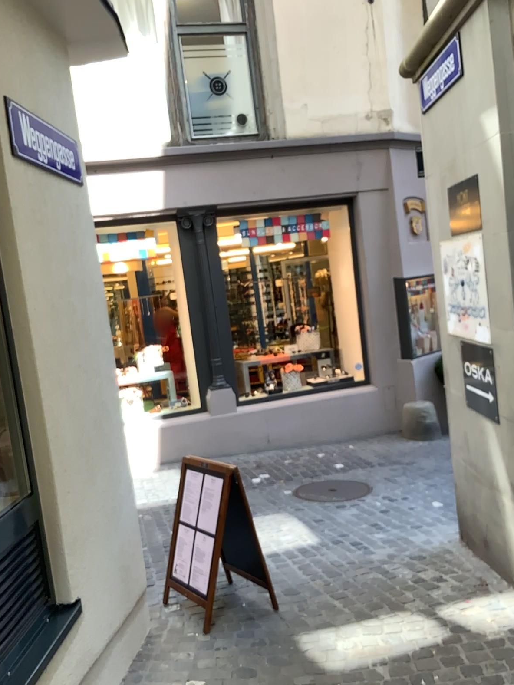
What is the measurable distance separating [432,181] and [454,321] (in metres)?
0.92

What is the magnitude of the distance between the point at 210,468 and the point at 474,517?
166 cm

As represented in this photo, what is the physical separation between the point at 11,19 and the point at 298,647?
2.96m

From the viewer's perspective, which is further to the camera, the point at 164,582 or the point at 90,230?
the point at 164,582

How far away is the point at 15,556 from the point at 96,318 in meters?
1.32

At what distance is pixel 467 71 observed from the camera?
3.47 metres

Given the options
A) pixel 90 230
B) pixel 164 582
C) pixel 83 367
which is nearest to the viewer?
pixel 83 367

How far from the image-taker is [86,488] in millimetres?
2963

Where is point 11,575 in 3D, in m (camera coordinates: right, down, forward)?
(-0.82, 0.78, 2.32)

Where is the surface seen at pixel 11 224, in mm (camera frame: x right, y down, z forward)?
(-871, -420, 2522)

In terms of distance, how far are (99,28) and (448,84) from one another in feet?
6.04

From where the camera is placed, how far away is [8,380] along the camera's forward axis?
2.61 m

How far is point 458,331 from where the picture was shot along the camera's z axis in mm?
3964

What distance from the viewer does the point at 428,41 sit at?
3.75m

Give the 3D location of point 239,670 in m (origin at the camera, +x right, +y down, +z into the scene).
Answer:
(-0.08, 1.47, 3.08)

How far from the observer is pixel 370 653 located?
3120 millimetres

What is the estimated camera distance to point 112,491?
336 centimetres

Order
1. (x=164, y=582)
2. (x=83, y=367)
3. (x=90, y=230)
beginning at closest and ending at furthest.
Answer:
1. (x=83, y=367)
2. (x=90, y=230)
3. (x=164, y=582)

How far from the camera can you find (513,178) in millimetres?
3099

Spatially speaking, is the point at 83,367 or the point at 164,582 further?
the point at 164,582

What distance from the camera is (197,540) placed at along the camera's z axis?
3.86 meters

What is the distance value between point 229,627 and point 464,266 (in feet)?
7.49
